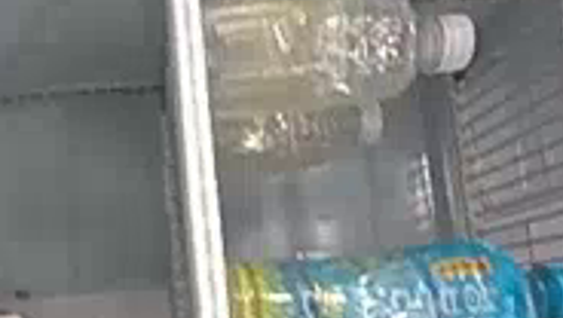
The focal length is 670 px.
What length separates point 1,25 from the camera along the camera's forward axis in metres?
0.46

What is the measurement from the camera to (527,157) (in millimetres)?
581

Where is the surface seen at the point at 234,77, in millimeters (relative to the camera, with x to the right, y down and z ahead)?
(-26, -41, 348)

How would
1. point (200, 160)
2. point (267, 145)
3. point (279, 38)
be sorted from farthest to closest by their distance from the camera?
point (267, 145)
point (279, 38)
point (200, 160)

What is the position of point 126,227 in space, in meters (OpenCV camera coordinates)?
(-0.148, 0.065, 0.620)

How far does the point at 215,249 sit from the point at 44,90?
15.02 inches

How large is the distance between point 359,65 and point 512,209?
315mm

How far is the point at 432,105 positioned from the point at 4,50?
40.8cm

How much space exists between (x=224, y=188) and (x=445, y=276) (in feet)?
1.08

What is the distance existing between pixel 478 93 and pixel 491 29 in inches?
2.57

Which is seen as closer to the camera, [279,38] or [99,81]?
[279,38]

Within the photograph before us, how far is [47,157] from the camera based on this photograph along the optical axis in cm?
61.9

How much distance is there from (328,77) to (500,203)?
329 mm

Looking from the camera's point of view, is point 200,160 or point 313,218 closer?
point 200,160

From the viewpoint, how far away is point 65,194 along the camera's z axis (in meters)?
0.62

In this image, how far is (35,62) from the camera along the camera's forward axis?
536 millimetres

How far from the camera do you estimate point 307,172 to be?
67.2 centimetres

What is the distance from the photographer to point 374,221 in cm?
67.5

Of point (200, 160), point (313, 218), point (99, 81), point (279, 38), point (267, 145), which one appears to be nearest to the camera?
point (200, 160)

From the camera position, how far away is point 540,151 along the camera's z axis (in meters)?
0.59

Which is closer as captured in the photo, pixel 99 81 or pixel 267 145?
pixel 267 145

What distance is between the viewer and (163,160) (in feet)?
2.09

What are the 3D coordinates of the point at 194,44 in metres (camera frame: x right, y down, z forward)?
(-0.040, -0.051, 0.304)
